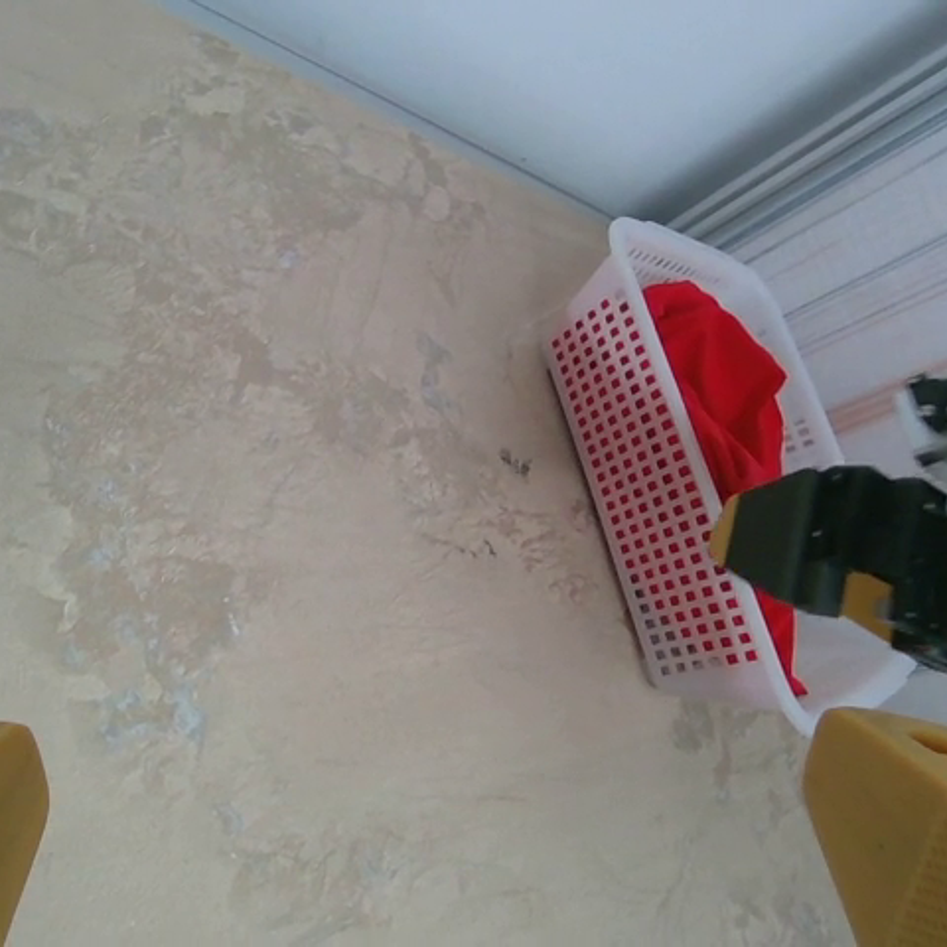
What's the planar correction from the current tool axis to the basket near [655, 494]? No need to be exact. Right: 16 centimeters; down: 16 centimeters.
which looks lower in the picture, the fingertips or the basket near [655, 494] The fingertips.
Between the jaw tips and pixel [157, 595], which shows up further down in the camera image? The jaw tips.
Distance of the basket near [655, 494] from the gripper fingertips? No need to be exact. Approximately 44 centimeters.
